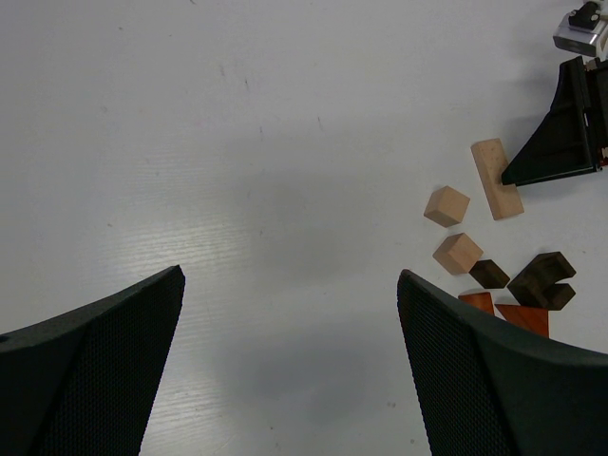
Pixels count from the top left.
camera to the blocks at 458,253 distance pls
Estimated at 37.0 cm.

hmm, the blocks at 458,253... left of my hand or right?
From what I can see, right.

